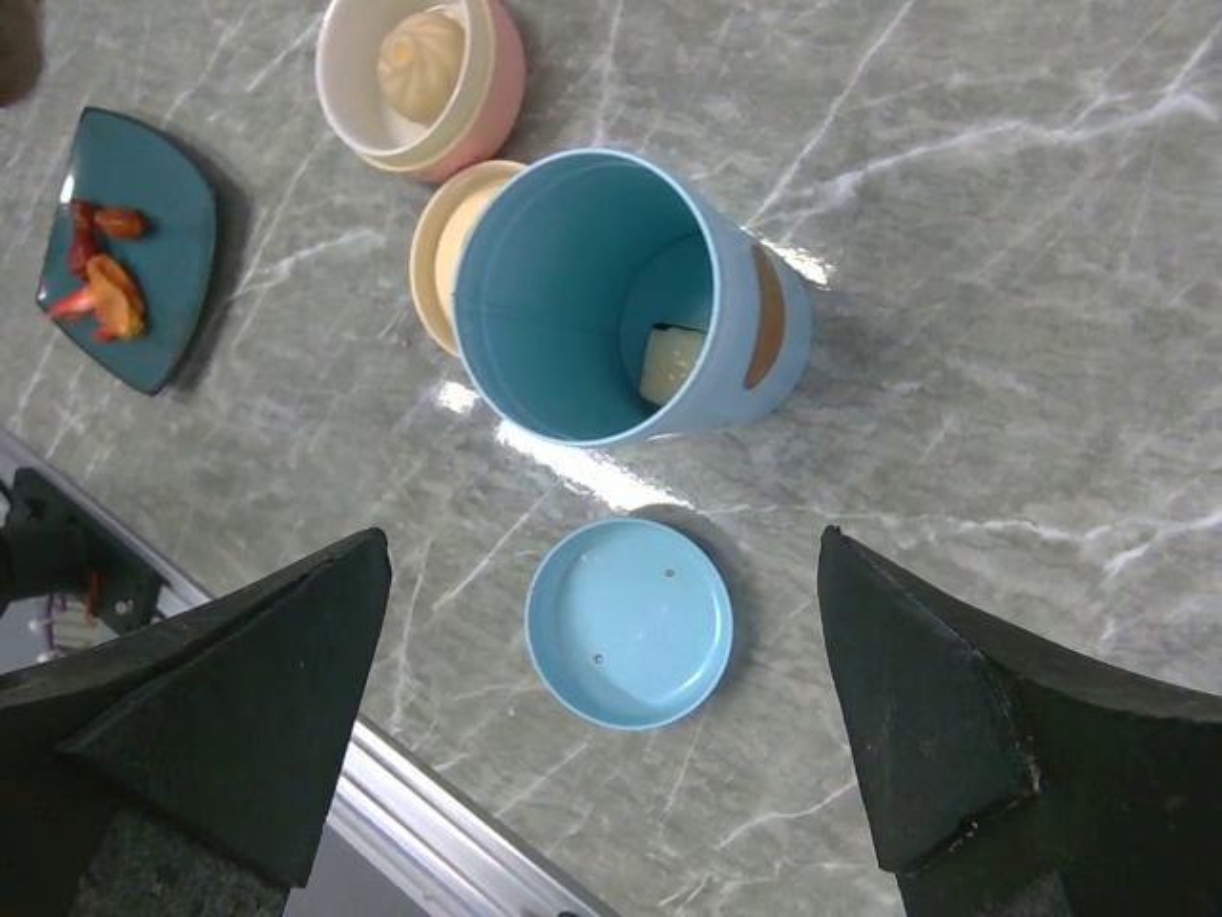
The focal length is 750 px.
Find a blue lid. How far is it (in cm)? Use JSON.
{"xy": [631, 616], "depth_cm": 42.2}
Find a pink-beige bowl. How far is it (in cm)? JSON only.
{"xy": [468, 132], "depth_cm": 41.2}
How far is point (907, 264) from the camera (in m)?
0.361
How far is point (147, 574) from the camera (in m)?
0.610
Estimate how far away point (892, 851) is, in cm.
10.7
